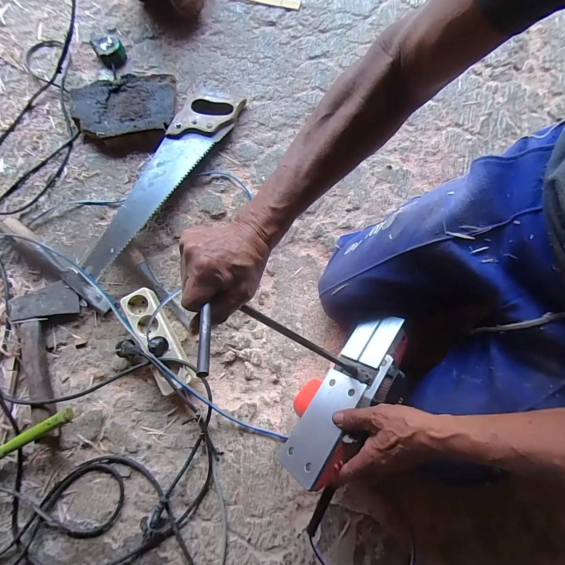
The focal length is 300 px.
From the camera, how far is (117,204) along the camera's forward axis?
653mm

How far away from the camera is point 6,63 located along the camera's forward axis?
2.419 ft

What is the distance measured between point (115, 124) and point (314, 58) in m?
0.499

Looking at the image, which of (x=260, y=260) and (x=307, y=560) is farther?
(x=307, y=560)

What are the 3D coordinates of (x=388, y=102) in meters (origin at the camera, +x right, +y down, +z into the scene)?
(0.099, -0.169, 0.282)

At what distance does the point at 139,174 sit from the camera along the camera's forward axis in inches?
26.28

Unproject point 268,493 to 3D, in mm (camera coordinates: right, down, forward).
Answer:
(-24, 358, 513)

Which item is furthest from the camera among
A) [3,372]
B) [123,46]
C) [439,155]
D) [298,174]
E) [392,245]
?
[123,46]

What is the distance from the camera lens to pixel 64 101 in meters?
0.717

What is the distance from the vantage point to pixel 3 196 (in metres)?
0.655

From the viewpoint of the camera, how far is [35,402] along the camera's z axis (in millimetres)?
506

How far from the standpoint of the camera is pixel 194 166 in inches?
25.62

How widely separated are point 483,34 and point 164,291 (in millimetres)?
573

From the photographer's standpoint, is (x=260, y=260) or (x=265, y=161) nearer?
(x=260, y=260)

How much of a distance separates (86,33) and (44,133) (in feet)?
0.995

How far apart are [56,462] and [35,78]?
2.781 ft

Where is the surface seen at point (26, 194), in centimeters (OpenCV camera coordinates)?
(-55.8, -19.2, 65.8)

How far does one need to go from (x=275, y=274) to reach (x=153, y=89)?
20.26 inches

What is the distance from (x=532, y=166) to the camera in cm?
37.1

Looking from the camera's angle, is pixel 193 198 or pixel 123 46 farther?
pixel 123 46

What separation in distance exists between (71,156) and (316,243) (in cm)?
58.6

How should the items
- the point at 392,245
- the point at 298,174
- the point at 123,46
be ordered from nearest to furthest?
the point at 298,174, the point at 392,245, the point at 123,46

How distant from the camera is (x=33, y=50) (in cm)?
74.9
